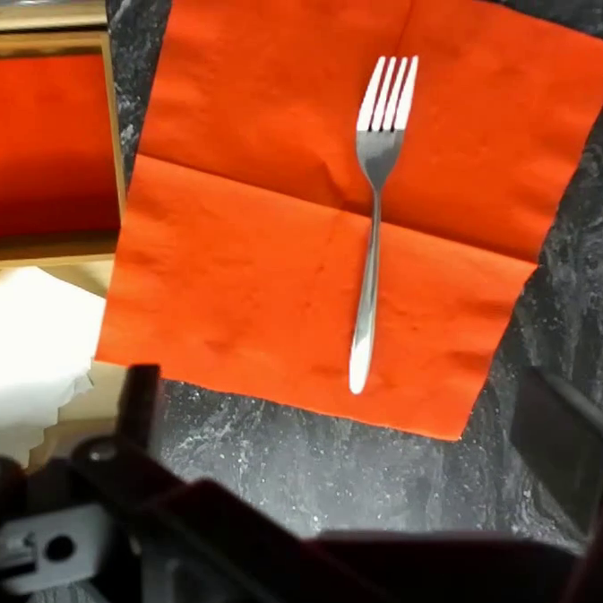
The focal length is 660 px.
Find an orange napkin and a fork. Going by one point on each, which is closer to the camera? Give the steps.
Orange napkin: at (232, 297), depth ≈ 39.0 cm
Fork: at (383, 115), depth ≈ 35.5 cm
Depths: 35.5 < 39.0
Answer: fork
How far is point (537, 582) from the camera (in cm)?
8.8
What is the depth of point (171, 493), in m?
0.097
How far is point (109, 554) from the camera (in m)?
0.117
